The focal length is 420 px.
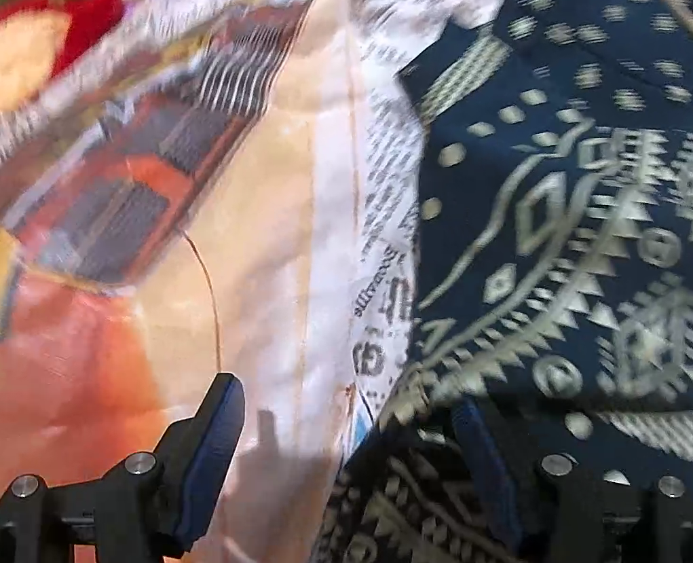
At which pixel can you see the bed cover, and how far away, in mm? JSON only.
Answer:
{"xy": [126, 274], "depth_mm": 148}

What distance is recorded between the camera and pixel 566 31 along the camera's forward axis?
0.517 feet

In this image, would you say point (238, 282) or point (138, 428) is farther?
point (238, 282)

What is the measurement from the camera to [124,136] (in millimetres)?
166

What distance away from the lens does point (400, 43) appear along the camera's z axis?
0.210 m

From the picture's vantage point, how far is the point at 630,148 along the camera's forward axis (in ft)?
0.483

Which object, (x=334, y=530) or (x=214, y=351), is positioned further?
(x=214, y=351)

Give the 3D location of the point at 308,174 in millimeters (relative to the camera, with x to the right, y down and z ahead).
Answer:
(-18, -52, 197)

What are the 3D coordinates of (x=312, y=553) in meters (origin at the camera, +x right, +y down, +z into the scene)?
(-0.013, 0.107, 0.139)

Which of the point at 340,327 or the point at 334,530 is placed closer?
the point at 334,530

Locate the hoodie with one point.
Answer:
[648, 220]

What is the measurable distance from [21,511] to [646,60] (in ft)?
0.904

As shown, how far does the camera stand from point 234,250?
0.555 feet

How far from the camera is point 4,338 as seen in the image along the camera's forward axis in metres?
0.121

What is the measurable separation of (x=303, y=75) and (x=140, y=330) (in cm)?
16.0

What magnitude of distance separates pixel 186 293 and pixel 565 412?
0.457 ft

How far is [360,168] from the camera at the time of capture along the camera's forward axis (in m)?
0.203

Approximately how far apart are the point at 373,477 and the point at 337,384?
47 mm

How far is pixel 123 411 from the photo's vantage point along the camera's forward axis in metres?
0.135

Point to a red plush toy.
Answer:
[4, 83]
